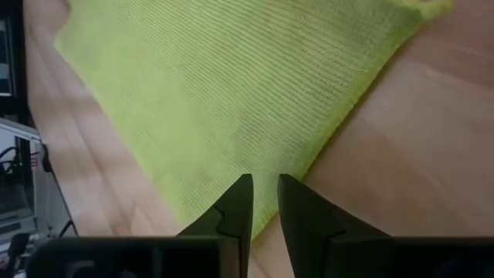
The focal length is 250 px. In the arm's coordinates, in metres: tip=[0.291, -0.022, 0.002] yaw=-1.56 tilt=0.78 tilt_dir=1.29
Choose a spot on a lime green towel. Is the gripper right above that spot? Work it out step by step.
Lime green towel: pixel (228, 80)
Spot straight below the gripper: (287, 175)
Error right in the image ≈ -0.039 m
Error up in the image ≈ 0.046 m
Image right, in the arm's axes = (cos(yaw), sin(yaw)) = (cos(-1.56), sin(-1.56)) = (0.011, -1.000)
Image up, in the arm's axes = (-sin(yaw), cos(yaw)) = (1.000, 0.011)
Move = error right · image right + error up · image up = -0.039 · (0.011, -1.000) + 0.046 · (1.000, 0.011) = (0.046, 0.040) m
New position = tip + move = (0.291, -0.022) + (0.046, 0.040) = (0.337, 0.018) m
Length of the move = √(0.046² + 0.040²) = 0.061 m
Lined up (within 0.02 m)? 0.061 ≥ 0.02, so no
